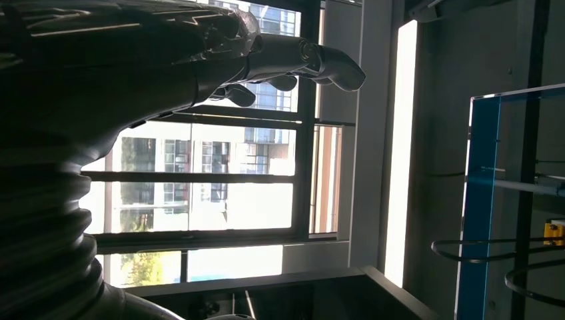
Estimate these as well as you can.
[request] Estimate the camera's range to pixel column 268, row 125. In cm, please.
[reply] about 303 centimeters
[request] Does the gap between the lens and pixel column 106, row 190 exceed 400 centimeters?
[reply] no
[request] How far is pixel column 202, row 235 from me, looking through this camera in cm?
[reply] about 290 centimeters
[request] Which of pixel column 290, row 194 and pixel column 407, row 139 is the camera farther from?
[reply] pixel column 290, row 194
[request] Roughly how far is pixel column 202, row 235 from pixel column 346, row 130 in the actual scene in cm?
[reply] about 186 centimeters
